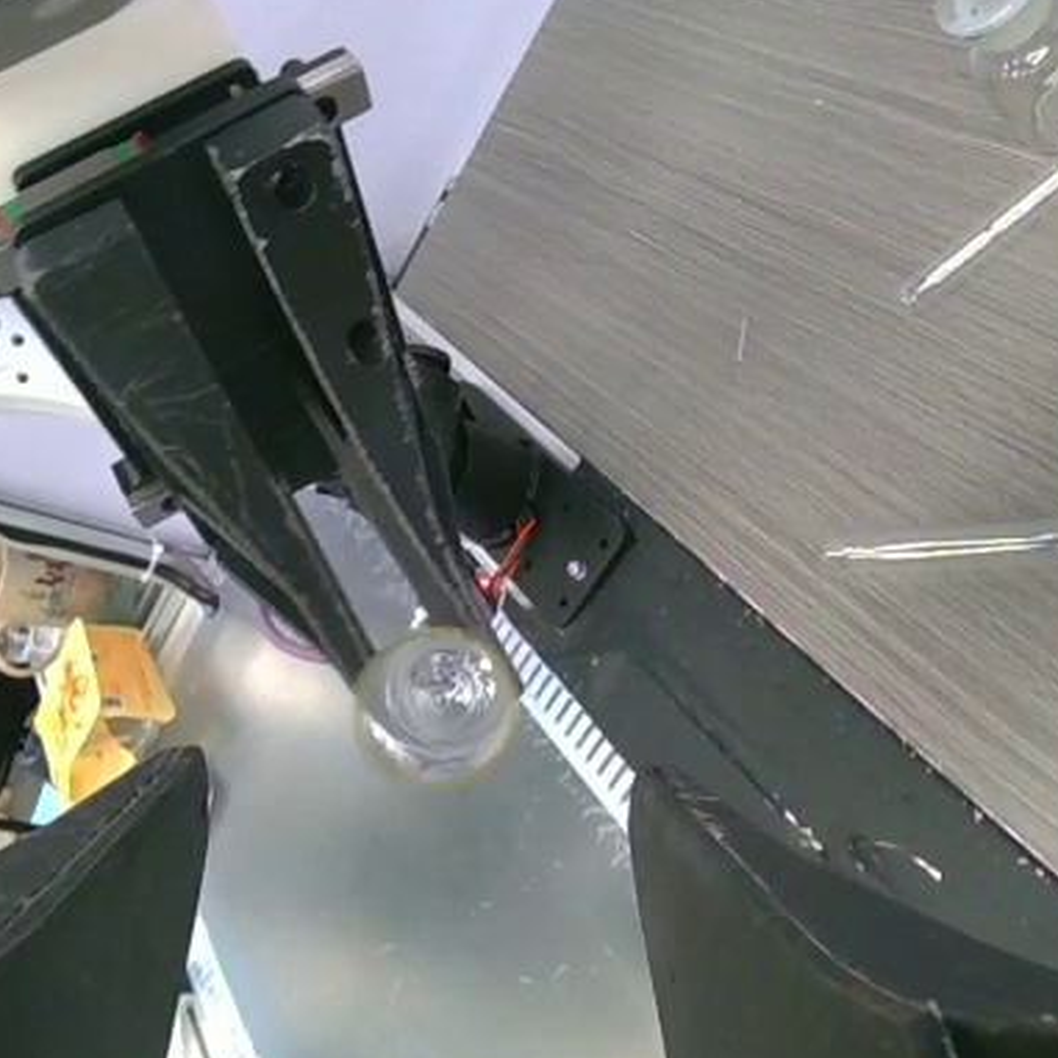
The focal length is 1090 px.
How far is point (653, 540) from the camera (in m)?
0.580
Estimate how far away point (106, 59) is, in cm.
19.0
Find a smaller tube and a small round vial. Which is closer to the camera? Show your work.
Smaller tube: at (1056, 540), depth ≈ 42.4 cm
Small round vial: at (440, 698), depth ≈ 20.4 cm
Compare the depths: 20.4 < 42.4
Closer to the camera: small round vial
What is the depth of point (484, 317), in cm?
72.2
